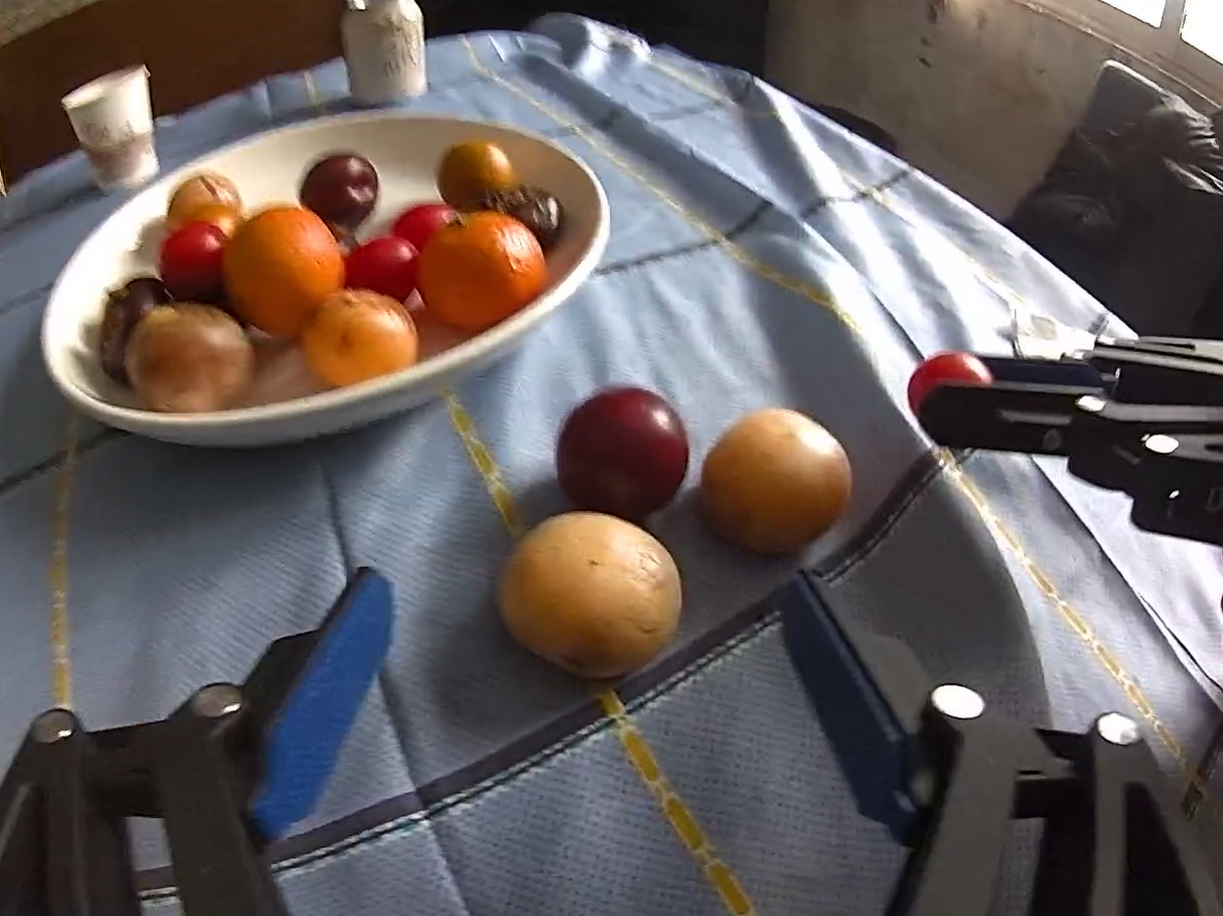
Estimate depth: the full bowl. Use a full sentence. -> Measured from the camera, the full bowl is 184 mm away.
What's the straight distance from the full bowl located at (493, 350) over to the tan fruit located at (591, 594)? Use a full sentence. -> A string stretched from the full bowl to the tan fruit would measure 82 mm.
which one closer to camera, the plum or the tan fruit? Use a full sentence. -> Of the plum and the tan fruit, the lower depth value goes to the tan fruit.
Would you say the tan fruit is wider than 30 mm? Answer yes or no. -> Yes.
